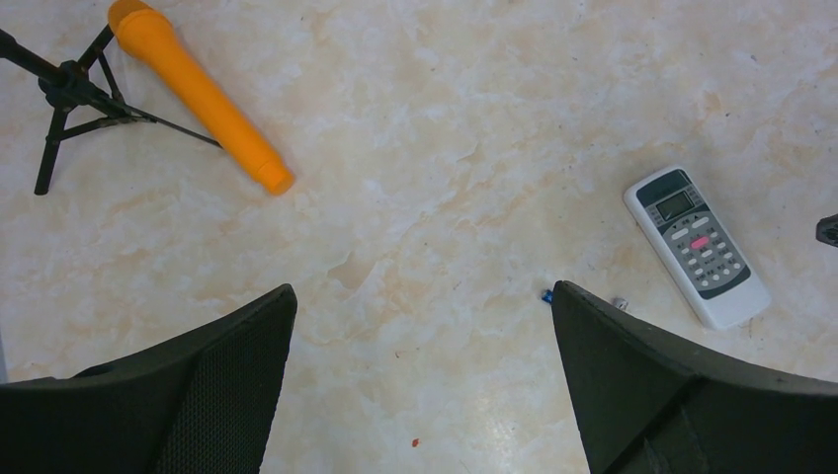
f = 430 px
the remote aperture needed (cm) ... 5
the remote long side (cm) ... 13
